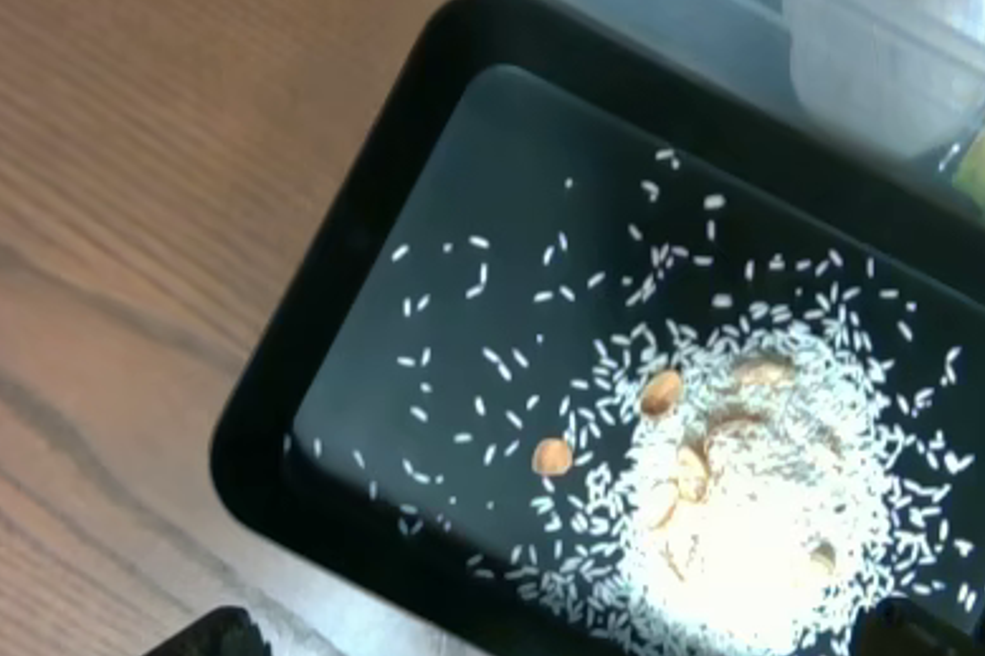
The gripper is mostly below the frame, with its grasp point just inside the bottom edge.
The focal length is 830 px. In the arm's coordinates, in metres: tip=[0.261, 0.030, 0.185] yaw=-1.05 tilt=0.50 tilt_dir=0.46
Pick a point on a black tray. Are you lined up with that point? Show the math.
Black tray: pixel (533, 112)
Where the gripper would land: (531, 479)
Gap right in the image: about -0.002 m
Gap up in the image: about 0.130 m
Image right, in the arm's axes = (cos(yaw), sin(yaw)) = (cos(-1.05), sin(-1.05)) = (0.498, -0.867)
Image up, in the arm's axes = (-sin(yaw), cos(yaw)) = (0.867, 0.498)
Move = gap right * image right + gap up * image up = -0.002 * (0.498, -0.867) + 0.130 * (0.867, 0.498) = (0.112, 0.066) m
Goal = tip + move = (0.261, 0.030) + (0.112, 0.066) = (0.373, 0.096) m
Distance to move = sqrt(0.112^2 + 0.066^2) = 0.130 m
Lined up (within 0.02 m)? 0.130 >= 0.02, so no
